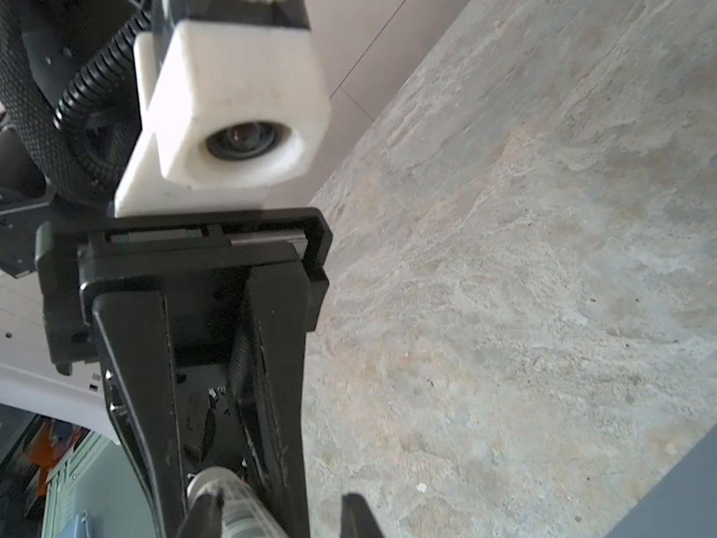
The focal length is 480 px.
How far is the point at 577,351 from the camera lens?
397 millimetres

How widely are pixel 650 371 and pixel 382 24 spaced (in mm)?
548

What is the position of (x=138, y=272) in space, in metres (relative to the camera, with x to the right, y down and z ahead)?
(-0.066, 0.001, 0.132)

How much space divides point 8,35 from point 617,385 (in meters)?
0.400

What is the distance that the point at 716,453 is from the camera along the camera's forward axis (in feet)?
1.068

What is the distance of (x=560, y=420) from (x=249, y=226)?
1.001ft

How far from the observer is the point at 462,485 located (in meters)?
0.404

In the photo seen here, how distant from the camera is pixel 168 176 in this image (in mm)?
99

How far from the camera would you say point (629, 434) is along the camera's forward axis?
35.5 centimetres

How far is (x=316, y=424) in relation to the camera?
0.524 m

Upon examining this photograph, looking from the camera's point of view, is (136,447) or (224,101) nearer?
(224,101)

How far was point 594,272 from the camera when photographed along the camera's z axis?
0.413 m

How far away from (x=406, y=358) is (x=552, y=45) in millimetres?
344

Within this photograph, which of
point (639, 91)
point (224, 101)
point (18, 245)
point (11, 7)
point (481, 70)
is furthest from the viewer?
point (481, 70)

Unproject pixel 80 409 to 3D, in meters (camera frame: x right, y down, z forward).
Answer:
(-0.263, 0.124, 0.413)

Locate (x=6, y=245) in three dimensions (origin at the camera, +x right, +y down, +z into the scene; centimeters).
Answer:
(-17.7, -1.1, 21.1)

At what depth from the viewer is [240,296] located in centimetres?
15.9

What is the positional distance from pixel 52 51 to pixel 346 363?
0.432m

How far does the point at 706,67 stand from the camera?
431mm

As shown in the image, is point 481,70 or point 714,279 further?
point 481,70

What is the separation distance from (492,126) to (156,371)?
19.62 inches

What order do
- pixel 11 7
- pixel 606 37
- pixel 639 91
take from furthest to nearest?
pixel 606 37 > pixel 639 91 > pixel 11 7

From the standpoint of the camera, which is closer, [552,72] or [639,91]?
[639,91]
